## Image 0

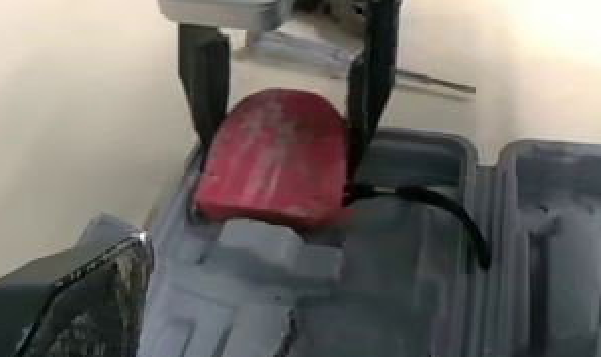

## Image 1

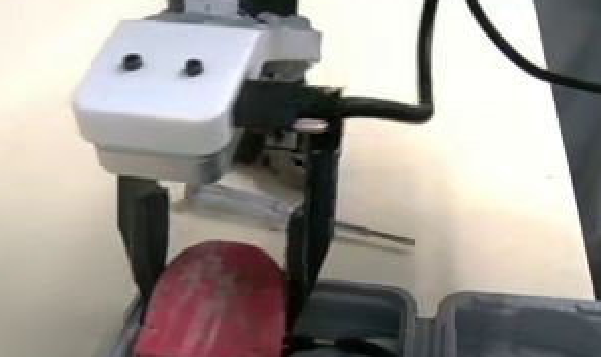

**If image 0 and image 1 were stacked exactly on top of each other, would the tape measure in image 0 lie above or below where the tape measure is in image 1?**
Above.

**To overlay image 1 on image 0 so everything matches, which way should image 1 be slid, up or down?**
Up.

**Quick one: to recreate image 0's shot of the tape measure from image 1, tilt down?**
Yes.

